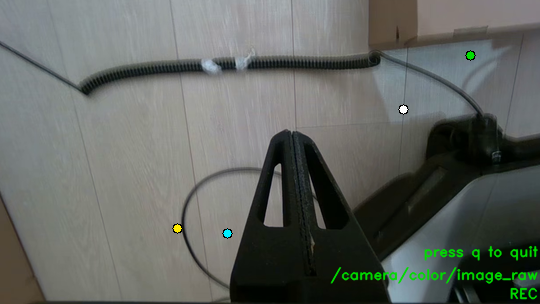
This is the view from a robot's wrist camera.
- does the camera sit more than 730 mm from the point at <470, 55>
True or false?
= false
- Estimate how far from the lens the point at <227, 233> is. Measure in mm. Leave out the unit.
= 418
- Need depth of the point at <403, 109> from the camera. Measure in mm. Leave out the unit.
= 379
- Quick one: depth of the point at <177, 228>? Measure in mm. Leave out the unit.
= 412
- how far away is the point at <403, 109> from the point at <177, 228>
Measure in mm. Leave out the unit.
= 353
